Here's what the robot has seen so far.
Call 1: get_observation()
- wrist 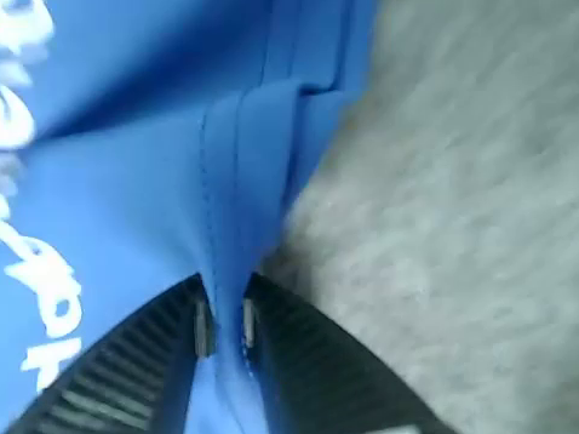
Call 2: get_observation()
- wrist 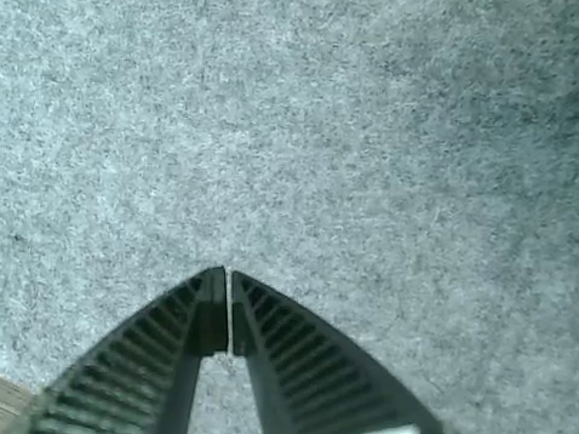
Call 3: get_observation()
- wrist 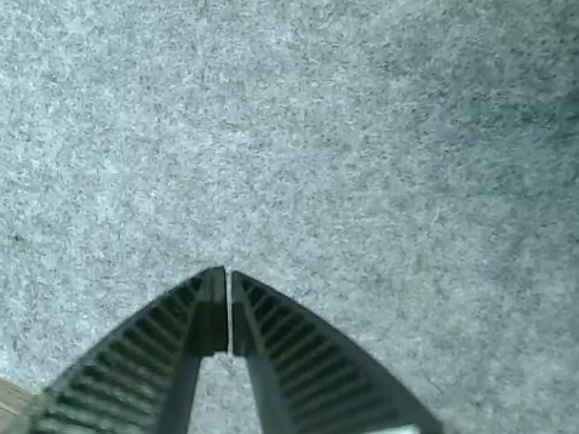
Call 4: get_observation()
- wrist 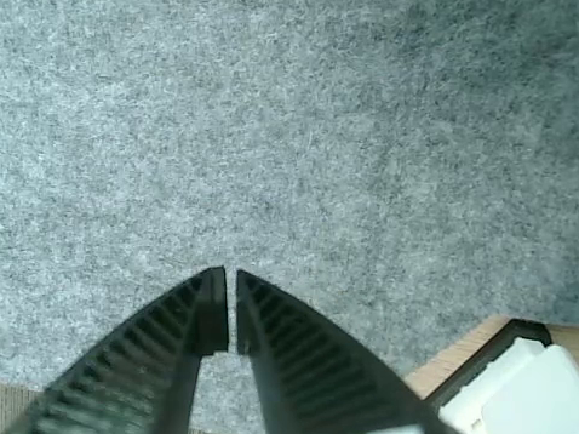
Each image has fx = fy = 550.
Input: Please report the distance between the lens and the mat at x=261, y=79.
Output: About 21.7 centimetres from the camera.
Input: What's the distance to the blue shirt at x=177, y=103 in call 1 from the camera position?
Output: I'd estimate 13.0 centimetres.
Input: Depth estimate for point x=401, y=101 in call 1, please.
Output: About 14.2 centimetres from the camera.
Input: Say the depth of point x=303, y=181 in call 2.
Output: 22.5 centimetres, roughly.
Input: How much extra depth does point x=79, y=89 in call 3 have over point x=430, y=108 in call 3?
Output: Around 3.8 centimetres deeper.
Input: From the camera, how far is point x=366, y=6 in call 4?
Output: Point x=366, y=6 in call 4 sits about 20.5 centimetres away.
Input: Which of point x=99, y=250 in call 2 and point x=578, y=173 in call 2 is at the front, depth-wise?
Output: It looks like point x=578, y=173 in call 2 is nearer.
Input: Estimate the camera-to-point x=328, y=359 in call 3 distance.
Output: Roughly 10.1 centimetres from the viewpoint.
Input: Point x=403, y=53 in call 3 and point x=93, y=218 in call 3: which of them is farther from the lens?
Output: Probably point x=93, y=218 in call 3.
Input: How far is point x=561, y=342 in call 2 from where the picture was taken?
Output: Somewhere near 21.0 centimetres.
